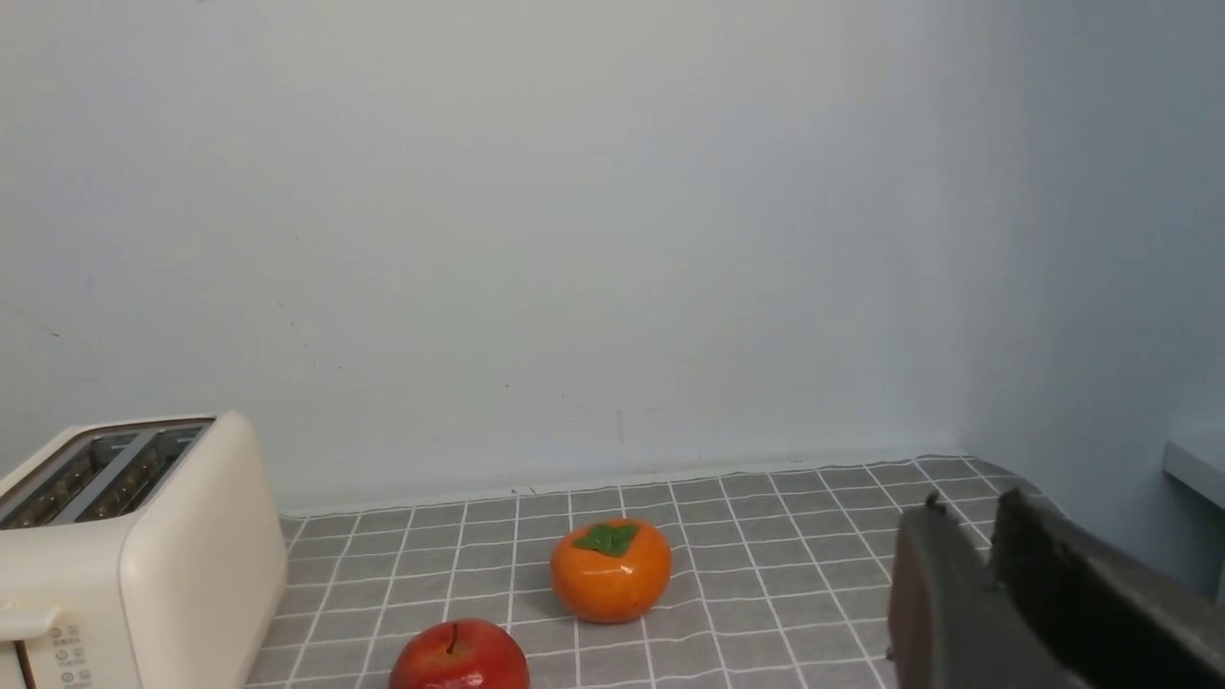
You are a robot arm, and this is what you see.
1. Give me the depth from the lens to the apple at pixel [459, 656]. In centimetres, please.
49.2
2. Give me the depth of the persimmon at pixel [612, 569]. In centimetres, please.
59.2
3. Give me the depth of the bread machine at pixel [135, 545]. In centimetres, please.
43.5
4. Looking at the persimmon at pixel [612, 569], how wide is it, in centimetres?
8.5
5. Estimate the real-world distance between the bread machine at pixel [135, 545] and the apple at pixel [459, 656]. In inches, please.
7.0
